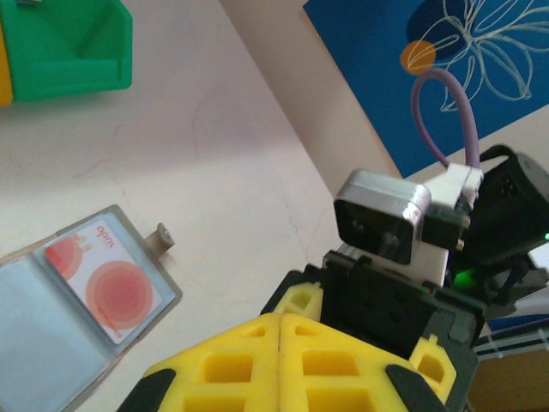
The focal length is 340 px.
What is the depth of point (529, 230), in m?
0.199
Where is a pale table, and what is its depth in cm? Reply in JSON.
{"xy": [214, 129], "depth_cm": 47.9}
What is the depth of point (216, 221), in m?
0.396
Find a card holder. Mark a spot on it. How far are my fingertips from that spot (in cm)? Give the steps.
Where the fingertips would meet: at (280, 331), depth ≈ 9.4 cm
Card holder: at (34, 343), depth ≈ 20.8 cm
Forward = object depth − fingertip depth = 20.8 − 9.4 = 11.4 cm
Right of the fingertips ≈ -15.2 cm
Down from the fingertips ≈ 5.1 cm
Total distance = √(forward² + right² + down²) = √(11.4² + (-15.2)² + 5.1²) = 19.7 cm
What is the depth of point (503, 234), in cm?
20.8
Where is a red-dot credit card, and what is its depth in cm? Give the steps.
Location: (103, 283)
Opposite edges: (72, 235), (141, 323)
Size in the image = √((141 − 72)² + (323 − 235)²) = 112 px
True size ≈ 8.6 cm
Depth = focal length × true size ÷ size in the image = 340 × 8.6 ÷ 112 = 26.1 cm
